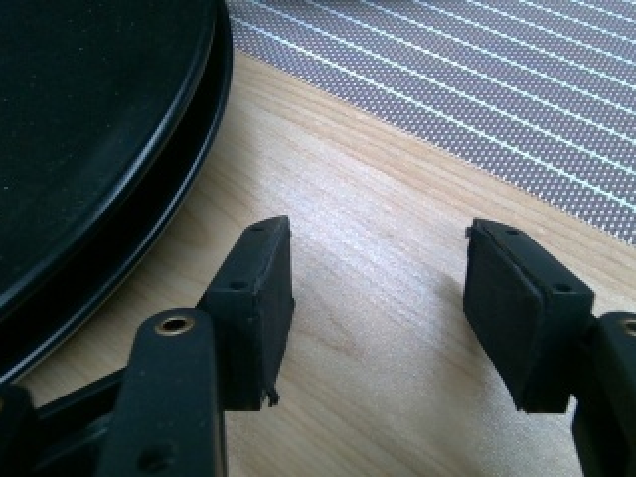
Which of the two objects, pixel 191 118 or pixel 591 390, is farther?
pixel 191 118

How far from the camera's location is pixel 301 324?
0.106 meters

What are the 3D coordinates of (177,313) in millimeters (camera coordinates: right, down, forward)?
(-22, 12, 68)

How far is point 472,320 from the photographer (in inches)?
3.99

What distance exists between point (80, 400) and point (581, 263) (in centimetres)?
11.4

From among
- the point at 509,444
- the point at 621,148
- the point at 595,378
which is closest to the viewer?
the point at 595,378

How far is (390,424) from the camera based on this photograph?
0.094m

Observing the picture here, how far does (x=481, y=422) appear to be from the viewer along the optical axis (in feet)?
0.304

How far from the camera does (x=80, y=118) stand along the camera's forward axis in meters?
0.117

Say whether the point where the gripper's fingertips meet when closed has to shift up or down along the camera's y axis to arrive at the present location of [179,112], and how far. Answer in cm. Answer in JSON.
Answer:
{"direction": "up", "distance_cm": 3.3}

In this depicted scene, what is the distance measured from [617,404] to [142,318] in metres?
0.099

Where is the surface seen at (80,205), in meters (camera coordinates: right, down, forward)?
(-0.045, -0.006, 0.085)

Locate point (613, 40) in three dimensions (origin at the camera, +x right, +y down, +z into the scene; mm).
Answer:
(110, -74, 153)

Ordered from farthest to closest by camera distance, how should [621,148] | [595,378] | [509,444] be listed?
[621,148], [509,444], [595,378]

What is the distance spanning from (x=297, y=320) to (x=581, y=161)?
0.319 feet

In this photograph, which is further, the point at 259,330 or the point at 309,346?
the point at 309,346

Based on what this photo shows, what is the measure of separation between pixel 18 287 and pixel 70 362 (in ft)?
0.125

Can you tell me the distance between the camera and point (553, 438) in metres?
0.090

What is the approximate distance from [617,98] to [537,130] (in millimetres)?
34

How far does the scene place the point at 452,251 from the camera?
114 millimetres

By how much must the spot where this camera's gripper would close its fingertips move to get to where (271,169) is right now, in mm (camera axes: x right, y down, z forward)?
(-30, -27, 19)

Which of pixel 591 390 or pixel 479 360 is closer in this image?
pixel 591 390

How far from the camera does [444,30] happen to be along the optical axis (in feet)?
0.522

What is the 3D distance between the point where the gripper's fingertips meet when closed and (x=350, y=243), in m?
0.010

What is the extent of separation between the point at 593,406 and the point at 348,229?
0.071 metres

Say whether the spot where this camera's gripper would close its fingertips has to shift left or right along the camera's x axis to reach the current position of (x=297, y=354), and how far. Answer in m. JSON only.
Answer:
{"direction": "left", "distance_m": 0.021}

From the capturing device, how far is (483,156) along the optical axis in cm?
12.9
